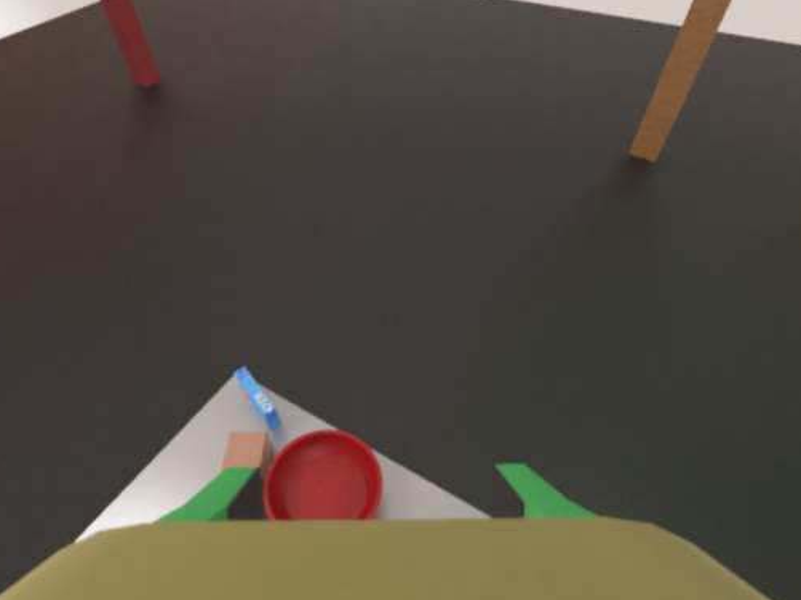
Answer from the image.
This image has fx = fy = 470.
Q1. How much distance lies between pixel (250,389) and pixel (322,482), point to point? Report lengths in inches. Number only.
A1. 5.0

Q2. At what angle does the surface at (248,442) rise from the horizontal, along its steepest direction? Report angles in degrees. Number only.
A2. 0

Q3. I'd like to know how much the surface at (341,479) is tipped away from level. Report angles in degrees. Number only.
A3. 0

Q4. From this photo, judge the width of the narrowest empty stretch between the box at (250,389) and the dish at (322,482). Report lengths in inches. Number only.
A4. 1.5

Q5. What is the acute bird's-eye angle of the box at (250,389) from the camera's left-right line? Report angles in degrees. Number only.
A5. 50

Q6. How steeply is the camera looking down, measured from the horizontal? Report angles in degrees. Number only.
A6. 47

